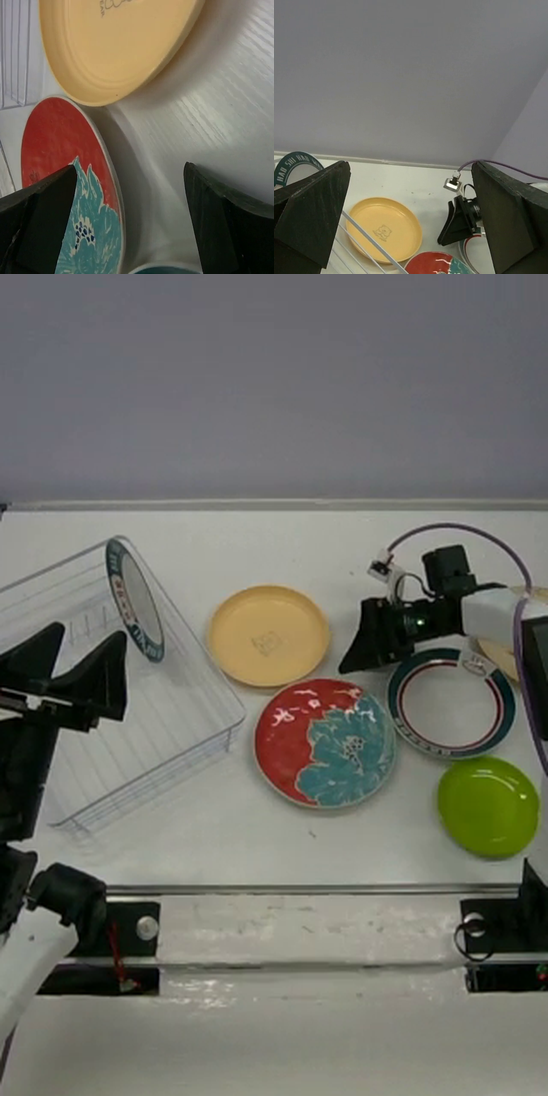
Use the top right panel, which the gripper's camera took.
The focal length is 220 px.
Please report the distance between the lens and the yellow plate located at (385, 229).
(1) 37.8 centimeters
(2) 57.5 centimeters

2

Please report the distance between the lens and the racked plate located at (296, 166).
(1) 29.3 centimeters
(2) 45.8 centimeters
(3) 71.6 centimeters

2

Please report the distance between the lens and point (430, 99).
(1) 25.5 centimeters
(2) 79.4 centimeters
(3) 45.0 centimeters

2

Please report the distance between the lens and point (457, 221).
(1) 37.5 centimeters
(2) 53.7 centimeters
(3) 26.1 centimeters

2

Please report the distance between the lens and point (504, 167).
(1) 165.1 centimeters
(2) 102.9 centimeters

2

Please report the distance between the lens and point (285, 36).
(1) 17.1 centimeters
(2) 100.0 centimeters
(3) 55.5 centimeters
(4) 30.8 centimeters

3

